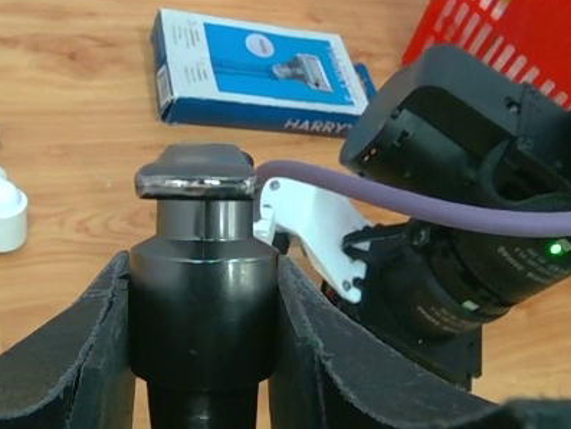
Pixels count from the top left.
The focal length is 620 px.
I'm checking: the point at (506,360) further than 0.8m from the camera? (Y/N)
N.
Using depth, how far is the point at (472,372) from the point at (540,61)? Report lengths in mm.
It comes to 332mm.
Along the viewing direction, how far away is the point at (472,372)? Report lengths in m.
Its depth is about 0.358m.
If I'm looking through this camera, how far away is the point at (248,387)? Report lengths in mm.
119mm, roughly.
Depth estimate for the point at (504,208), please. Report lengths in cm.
Its depth is about 25.9cm.
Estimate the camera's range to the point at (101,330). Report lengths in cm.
Maybe 9.5cm.
